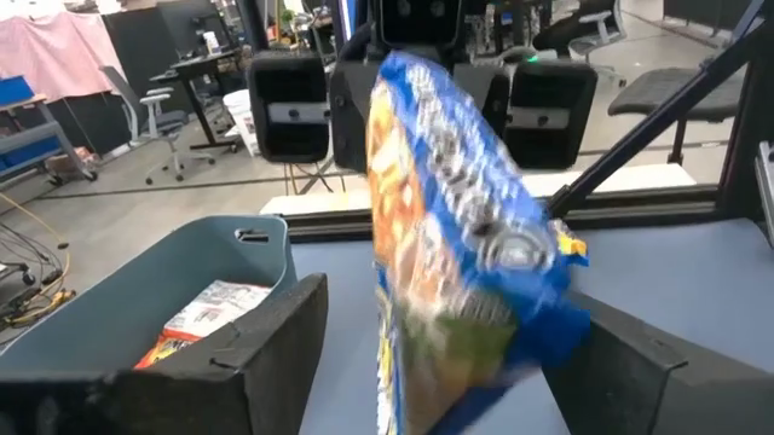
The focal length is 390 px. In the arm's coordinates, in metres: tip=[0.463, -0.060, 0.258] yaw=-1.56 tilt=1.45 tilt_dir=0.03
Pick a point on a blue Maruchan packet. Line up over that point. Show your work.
Blue Maruchan packet: at (479, 324)
Going straight down, the gripper lands at: (426, 289)
Error right in the picture ~ 0.009 m
Error up in the picture ~ -0.035 m
Picture right, in the arm's axes = (cos(yaw), sin(yaw)) = (cos(-1.56), sin(-1.56)) = (0.011, -1.000)
Picture up, in the arm's axes = (-sin(yaw), cos(yaw)) = (1.000, 0.011)
Move = error right * picture right + error up * picture up = 0.009 * (0.011, -1.000) + (-0.035) * (1.000, 0.011) = (-0.035, -0.009) m
New position = tip + move = (0.463, -0.060) + (-0.035, -0.009) = (0.428, -0.069) m
Distance to move = sqrt((-0.035)**2 + (-0.009)**2) = 0.036 m
Lined up before the move (within 0.02 m)? 0.036 >= 0.02, so no
